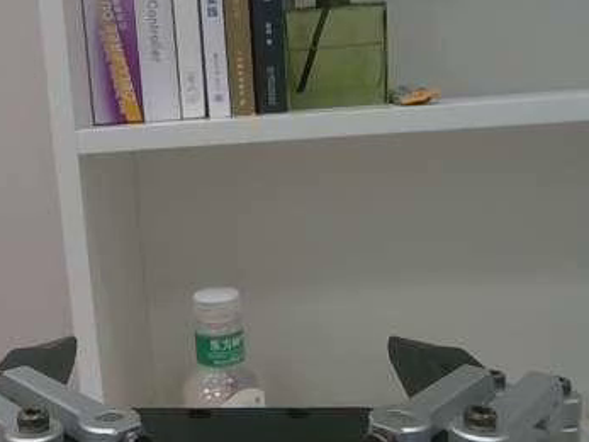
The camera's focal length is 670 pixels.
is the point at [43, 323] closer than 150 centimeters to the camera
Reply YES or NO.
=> YES
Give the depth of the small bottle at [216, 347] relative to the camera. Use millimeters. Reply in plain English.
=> From the viewpoint of this photo, the small bottle at [216, 347] is 540 millimeters away.
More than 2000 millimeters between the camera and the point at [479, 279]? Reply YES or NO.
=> NO
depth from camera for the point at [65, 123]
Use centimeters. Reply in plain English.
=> The z-distance from the camera to the point at [65, 123] is 47.9 centimeters.
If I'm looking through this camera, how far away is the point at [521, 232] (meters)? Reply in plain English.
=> In camera coordinates, the point at [521, 232] has a depth of 0.773 meters.
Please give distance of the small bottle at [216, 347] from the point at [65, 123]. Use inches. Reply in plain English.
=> The direct distance between the small bottle at [216, 347] and the point at [65, 123] works out to 8.4 inches.
